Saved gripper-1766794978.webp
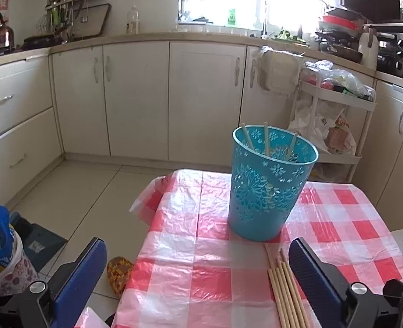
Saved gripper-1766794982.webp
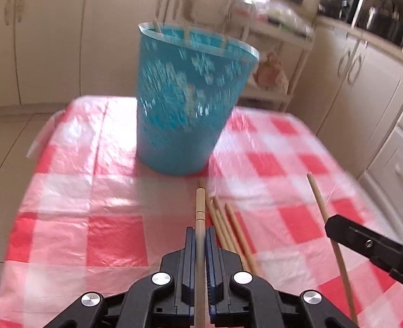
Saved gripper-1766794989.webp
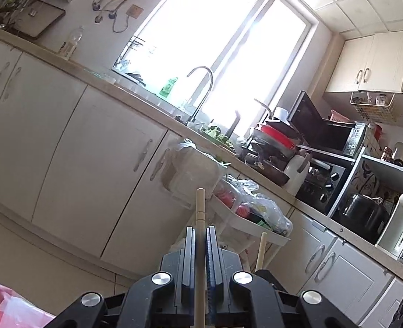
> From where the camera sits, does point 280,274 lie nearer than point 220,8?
Yes
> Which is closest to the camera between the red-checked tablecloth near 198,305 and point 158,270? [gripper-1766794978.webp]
The red-checked tablecloth near 198,305
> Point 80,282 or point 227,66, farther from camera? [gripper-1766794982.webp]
Point 227,66
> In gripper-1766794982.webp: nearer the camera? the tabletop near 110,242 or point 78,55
The tabletop near 110,242
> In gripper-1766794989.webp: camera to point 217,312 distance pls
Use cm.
About 6.3 cm
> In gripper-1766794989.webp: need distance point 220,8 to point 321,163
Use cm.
About 130.1 cm
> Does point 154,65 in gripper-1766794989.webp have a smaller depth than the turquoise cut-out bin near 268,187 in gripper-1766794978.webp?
No
